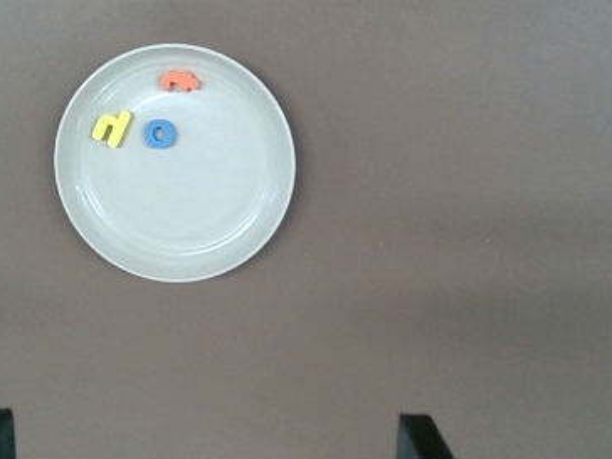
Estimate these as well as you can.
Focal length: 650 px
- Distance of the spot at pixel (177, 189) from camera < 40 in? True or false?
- True
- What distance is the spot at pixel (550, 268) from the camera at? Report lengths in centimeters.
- Around 59.1 cm.
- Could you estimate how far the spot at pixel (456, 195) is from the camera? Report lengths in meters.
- 0.571 m or so.
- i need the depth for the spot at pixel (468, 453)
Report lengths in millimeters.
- That's 630 mm.
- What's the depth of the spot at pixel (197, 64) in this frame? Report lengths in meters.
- It's 0.521 m away.
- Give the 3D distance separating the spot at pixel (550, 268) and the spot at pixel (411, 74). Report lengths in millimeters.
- Around 211 mm.
